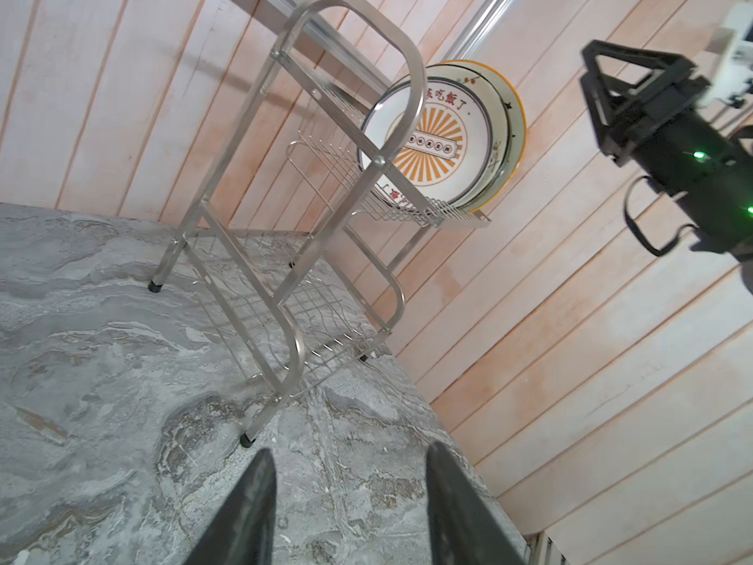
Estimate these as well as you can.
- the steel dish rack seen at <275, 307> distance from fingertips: 12 in
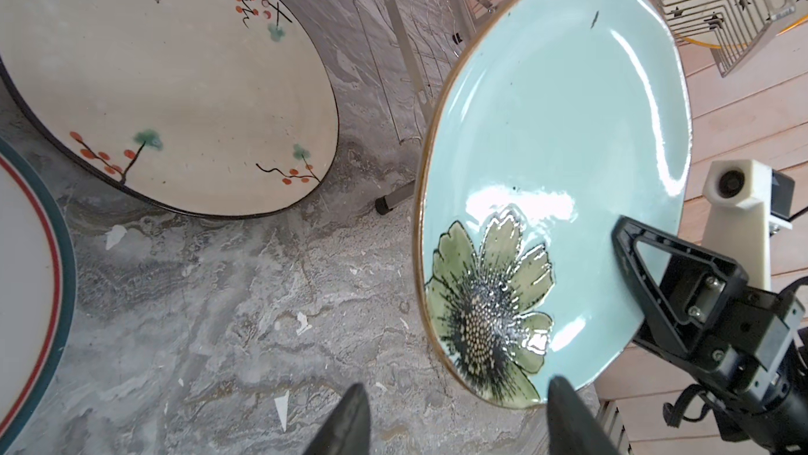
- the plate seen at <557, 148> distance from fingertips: 5 in
